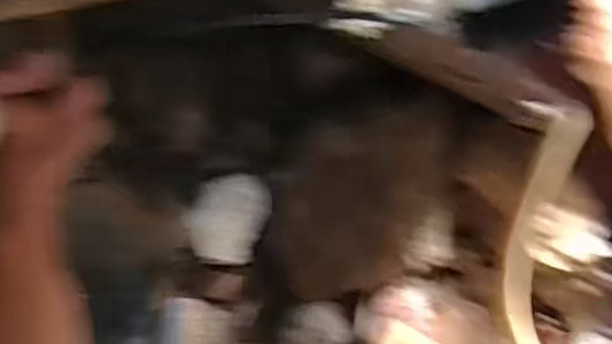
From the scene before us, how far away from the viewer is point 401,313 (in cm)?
97.2

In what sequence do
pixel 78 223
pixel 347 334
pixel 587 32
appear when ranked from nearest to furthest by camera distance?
pixel 587 32
pixel 78 223
pixel 347 334

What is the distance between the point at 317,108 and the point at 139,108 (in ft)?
0.686

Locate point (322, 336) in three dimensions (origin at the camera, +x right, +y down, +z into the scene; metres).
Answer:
(0.020, 0.202, 0.967)

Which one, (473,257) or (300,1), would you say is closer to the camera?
(300,1)

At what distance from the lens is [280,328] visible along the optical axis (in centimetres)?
96.3

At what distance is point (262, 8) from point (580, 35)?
0.580m

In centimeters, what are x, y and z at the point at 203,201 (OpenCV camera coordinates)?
(-12.1, 3.5, 92.9)

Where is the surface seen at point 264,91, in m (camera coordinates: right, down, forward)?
(-0.050, -0.095, 0.946)

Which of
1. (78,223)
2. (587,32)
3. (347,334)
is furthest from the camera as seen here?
(347,334)

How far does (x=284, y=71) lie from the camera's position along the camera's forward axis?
0.934m

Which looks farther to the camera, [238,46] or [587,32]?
[238,46]

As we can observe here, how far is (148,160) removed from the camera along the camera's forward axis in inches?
36.33

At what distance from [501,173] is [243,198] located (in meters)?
0.304

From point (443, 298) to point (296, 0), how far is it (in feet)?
1.367

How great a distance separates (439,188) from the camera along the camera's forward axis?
0.972 meters

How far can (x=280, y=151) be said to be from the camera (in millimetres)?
966

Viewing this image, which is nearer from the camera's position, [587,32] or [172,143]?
[587,32]

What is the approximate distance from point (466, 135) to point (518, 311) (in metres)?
0.209

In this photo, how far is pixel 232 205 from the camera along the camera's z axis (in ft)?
3.086

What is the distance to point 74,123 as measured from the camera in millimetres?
347

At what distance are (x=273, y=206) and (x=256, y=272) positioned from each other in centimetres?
8.7

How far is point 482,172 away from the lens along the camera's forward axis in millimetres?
960
